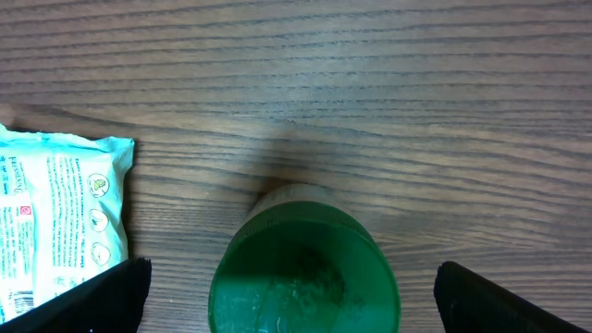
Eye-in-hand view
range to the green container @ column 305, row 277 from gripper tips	0.7 centimetres
